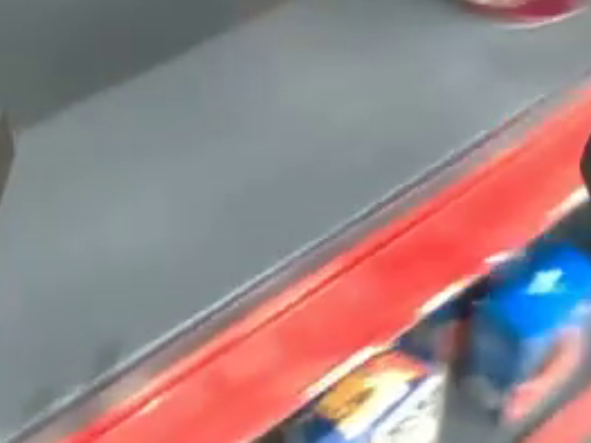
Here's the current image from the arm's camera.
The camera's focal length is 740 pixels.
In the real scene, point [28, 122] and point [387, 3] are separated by 7 inches, point to point.
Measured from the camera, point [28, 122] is 12 inches away.
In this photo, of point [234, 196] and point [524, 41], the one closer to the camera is point [234, 196].
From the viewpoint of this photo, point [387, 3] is 15 inches away.
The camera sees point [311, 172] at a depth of 12 inches.
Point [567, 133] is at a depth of 13 inches.
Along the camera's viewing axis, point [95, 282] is 10 inches out.
